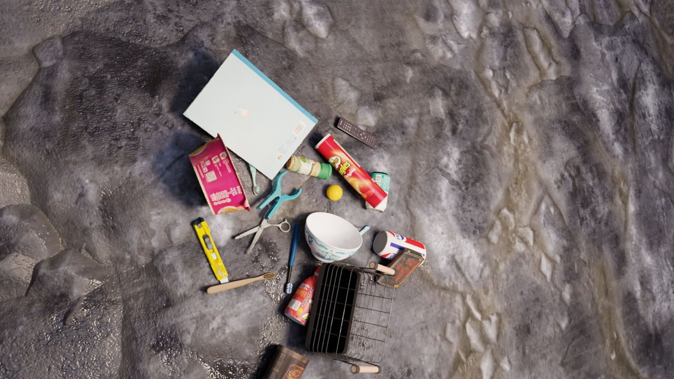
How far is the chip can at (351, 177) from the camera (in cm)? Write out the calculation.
Edges: (321, 139), (386, 207)
Real size across the line of sight ≈ 23.6 cm
Size in pixels = sqrt((386 - 321)^2 + (207 - 139)^2) = 94 px
Focal length ≈ 480 px
Depth = focal length * real size / size in pixels = 480 * 23.6 / 94 = 120.5 cm
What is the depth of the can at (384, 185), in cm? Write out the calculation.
Edges: (381, 172), (373, 211)
Real size across the line of sight ≈ 10.6 cm
Size in pixels = sqrt((381 - 373)^2 + (211 - 172)^2) = 40 px
Depth = focal length * real size / size in pixels = 480 * 10.6 / 40 = 127.2 cm
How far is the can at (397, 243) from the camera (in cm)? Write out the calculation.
Edges: (373, 240), (425, 257)
Real size across the line of sight ≈ 14.7 cm
Size in pixels = sqrt((425 - 373)^2 + (257 - 240)^2) = 55 px
Depth = focal length * real size / size in pixels = 480 * 14.7 / 55 = 128.3 cm
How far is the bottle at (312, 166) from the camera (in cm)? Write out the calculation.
Edges: (287, 162), (331, 173)
Real size across the line of sight ≈ 11.3 cm
Size in pixels = sqrt((331 - 287)^2 + (173 - 162)^2) = 45 px
Depth = focal length * real size / size in pixels = 480 * 11.3 / 45 = 120.5 cm
